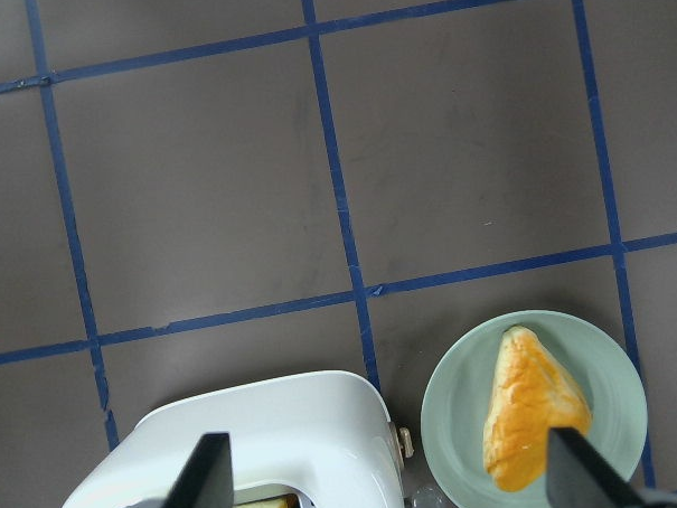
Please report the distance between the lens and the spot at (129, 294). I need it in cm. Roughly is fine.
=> 48cm
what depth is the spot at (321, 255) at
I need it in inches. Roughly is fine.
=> 19in
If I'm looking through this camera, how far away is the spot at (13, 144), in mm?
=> 469mm
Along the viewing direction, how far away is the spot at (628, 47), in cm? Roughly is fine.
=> 45cm
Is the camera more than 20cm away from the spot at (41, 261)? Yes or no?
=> yes
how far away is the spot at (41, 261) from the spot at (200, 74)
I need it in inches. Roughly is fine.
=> 9in
